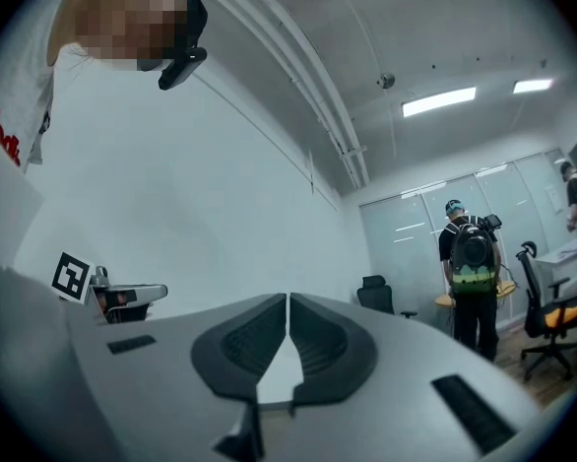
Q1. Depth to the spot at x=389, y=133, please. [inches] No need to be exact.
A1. 80 in

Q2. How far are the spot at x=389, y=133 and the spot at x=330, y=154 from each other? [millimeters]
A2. 1163 mm

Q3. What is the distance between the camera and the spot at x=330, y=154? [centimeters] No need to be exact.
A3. 249 cm

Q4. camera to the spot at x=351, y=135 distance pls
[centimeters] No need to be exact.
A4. 145 cm

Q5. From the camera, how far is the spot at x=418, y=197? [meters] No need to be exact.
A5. 1.79 m

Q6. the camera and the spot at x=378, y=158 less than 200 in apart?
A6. yep

